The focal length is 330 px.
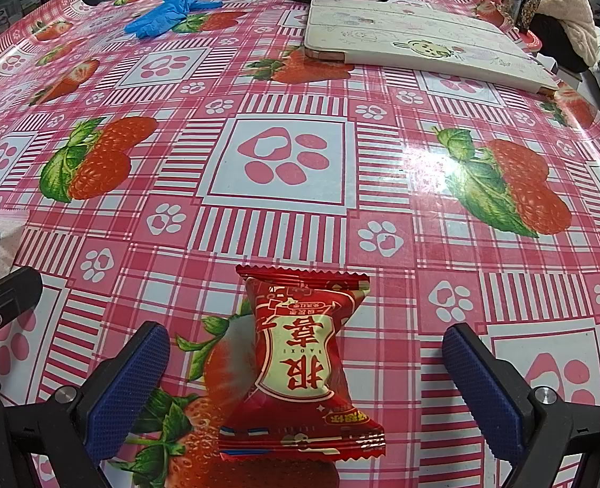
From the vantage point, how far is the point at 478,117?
7.53 inches

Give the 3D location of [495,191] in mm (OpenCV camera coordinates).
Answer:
(105, -27, 152)

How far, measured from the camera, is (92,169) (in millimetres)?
166

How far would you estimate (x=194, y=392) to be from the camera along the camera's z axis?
4.05 inches

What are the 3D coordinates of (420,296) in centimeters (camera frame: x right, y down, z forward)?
(4.8, 2.1, 12.2)

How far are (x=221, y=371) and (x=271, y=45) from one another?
0.262 m

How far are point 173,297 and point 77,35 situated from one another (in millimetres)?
534

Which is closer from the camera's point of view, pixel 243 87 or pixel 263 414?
pixel 263 414

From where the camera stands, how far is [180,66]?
23.6 centimetres

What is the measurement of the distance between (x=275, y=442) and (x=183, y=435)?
0.039 meters

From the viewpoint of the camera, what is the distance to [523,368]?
102mm

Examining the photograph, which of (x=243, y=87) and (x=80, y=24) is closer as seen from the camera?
(x=243, y=87)

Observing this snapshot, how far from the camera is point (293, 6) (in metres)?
0.331

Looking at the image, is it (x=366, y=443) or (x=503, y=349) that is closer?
(x=366, y=443)

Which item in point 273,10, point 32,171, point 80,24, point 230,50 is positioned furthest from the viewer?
point 80,24

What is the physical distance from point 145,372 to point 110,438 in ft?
0.093

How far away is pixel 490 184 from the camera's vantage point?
154 millimetres

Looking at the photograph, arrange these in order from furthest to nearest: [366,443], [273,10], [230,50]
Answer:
[273,10], [230,50], [366,443]

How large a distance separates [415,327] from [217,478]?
0.090m

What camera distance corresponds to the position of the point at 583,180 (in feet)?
0.519

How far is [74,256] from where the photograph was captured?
13.3 cm

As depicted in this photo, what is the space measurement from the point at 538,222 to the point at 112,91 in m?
0.320

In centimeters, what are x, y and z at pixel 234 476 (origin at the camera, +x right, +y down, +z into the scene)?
(-2.2, 7.7, 8.7)
